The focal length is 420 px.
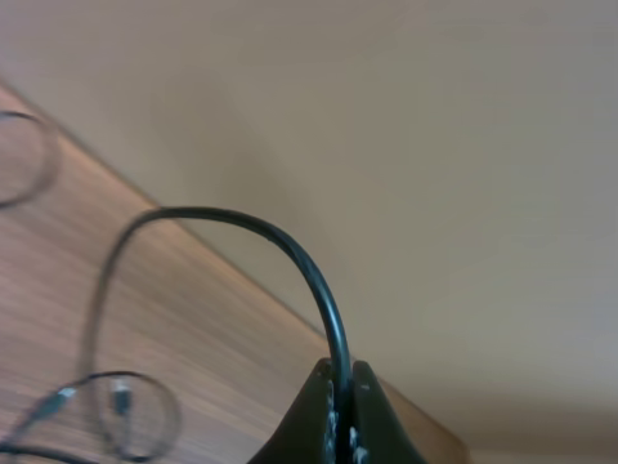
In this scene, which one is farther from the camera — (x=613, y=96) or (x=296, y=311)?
(x=296, y=311)

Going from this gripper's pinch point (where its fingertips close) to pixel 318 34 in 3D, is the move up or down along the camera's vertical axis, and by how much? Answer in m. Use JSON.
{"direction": "up", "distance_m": 0.177}

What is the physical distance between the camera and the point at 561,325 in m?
0.504

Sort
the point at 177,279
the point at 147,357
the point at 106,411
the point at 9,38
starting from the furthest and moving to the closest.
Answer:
the point at 177,279
the point at 147,357
the point at 106,411
the point at 9,38

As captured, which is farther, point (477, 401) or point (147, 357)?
point (477, 401)

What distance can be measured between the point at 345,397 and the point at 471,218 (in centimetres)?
36.2

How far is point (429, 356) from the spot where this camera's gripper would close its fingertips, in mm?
613

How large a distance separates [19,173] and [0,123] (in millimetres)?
48

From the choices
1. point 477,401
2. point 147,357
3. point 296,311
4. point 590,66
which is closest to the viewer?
point 590,66

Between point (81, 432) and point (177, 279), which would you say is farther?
point (177, 279)

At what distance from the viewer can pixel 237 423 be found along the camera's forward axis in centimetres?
51.2

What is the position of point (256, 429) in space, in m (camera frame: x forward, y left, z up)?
(0.530, 0.064, -0.248)

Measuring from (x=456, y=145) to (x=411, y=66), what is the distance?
0.260 ft

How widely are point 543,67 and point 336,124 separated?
16.3cm

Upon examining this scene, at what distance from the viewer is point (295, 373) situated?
606 millimetres

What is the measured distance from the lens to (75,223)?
0.432 metres

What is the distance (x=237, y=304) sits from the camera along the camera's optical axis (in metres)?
0.558

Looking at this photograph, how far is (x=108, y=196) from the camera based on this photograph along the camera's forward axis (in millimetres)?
466

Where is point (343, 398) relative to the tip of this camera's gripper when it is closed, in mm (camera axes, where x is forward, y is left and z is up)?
(-17, 1, 3)

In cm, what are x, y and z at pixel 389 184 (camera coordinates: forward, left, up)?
(39.5, -7.7, 4.5)

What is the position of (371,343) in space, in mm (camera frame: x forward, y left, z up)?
(665, -101, -179)

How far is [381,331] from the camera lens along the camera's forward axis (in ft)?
2.064

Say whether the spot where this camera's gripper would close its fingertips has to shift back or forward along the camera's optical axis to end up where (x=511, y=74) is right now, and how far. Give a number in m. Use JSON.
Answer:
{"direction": "forward", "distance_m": 0.188}

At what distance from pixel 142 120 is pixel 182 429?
32.2 centimetres

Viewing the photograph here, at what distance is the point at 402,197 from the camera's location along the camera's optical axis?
40.4cm

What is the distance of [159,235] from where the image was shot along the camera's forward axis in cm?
49.8

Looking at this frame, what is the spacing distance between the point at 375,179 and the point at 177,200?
0.776ft
